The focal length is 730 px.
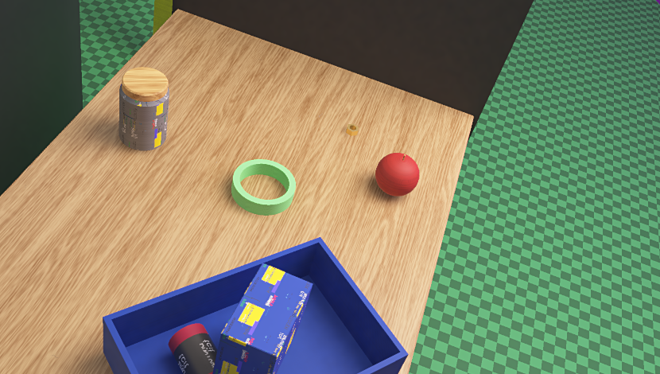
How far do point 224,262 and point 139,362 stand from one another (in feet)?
0.622

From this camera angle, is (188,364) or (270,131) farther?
(270,131)

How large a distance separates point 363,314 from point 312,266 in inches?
4.57

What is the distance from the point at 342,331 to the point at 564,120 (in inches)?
77.87

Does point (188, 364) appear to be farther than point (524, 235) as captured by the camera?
No

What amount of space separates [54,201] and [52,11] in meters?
0.550

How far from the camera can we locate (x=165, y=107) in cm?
108.7

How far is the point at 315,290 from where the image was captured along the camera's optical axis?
3.297 feet

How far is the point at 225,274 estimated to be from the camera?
0.902 m

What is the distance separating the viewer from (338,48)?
136.4cm

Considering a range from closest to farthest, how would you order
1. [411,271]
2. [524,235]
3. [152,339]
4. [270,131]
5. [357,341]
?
[152,339], [357,341], [411,271], [270,131], [524,235]

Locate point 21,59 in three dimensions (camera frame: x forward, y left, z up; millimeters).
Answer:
(1360, 577, 238)

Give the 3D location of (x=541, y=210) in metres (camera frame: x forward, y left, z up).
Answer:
(2.322, -0.676, -0.075)

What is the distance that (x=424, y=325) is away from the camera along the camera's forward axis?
190.7 centimetres

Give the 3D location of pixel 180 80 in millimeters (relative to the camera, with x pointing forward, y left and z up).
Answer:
(1262, 260, 184)

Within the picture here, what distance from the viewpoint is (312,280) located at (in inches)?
39.99

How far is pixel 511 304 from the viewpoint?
6.633 ft

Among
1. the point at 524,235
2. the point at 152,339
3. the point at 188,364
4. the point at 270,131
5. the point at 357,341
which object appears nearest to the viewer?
the point at 188,364

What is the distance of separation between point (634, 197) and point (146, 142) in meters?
1.891

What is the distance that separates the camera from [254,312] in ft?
2.662

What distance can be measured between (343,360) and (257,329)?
18.6 centimetres

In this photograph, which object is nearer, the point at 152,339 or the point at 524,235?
the point at 152,339

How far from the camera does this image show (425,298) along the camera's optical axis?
1041 millimetres
